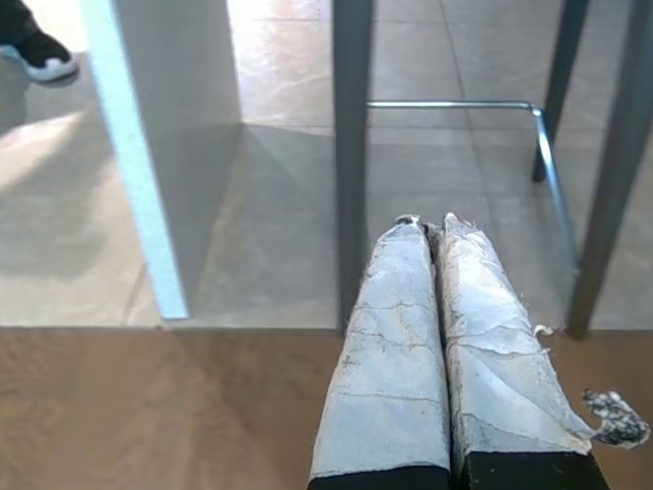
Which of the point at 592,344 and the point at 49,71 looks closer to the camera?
the point at 592,344

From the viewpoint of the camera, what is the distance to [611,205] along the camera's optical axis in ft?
2.669

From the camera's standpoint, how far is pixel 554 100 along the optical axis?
3.812 ft

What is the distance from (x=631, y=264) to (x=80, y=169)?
1.054 m

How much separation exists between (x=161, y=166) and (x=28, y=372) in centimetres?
35.7

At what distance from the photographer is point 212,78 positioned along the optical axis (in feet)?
3.850

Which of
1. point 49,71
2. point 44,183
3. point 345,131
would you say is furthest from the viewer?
point 49,71

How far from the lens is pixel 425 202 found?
48.77 inches

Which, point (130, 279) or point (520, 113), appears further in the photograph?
point (520, 113)

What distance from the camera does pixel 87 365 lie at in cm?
96.2

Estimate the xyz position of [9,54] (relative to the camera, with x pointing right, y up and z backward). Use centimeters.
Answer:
(-77.1, 46.4, -168.9)

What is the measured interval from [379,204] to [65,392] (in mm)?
624

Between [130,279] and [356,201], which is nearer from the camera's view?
[356,201]

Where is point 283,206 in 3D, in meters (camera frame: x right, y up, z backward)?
(-0.075, 0.070, -1.240)

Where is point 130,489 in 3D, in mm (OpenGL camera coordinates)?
(-239, -300, -810)

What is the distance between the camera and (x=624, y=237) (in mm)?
1148

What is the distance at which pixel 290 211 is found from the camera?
4.030 ft

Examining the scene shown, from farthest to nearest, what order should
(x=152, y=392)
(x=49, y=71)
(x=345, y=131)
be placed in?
(x=49, y=71)
(x=152, y=392)
(x=345, y=131)

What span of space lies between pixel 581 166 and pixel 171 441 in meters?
0.956

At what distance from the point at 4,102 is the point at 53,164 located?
0.326 m

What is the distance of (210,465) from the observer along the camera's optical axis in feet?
2.723

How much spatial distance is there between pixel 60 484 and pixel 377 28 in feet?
4.797

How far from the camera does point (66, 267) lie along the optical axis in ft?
3.686
